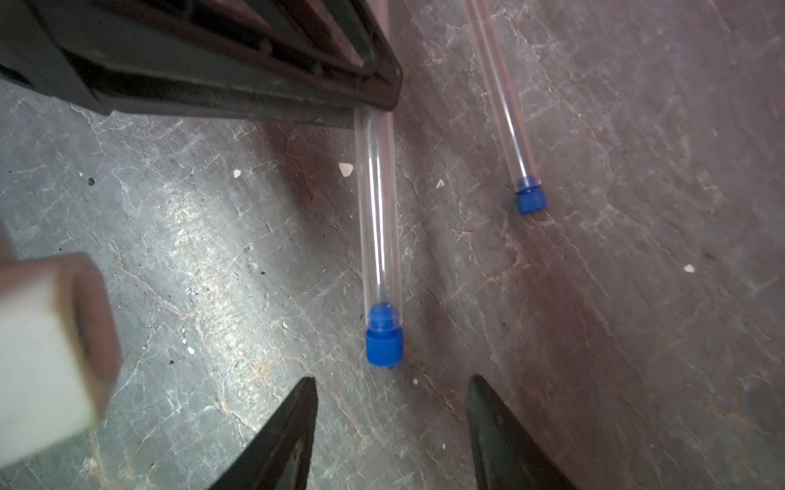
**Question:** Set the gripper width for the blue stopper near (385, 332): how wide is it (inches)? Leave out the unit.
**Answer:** 0.6

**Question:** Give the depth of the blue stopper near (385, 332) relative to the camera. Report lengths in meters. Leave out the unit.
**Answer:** 0.110

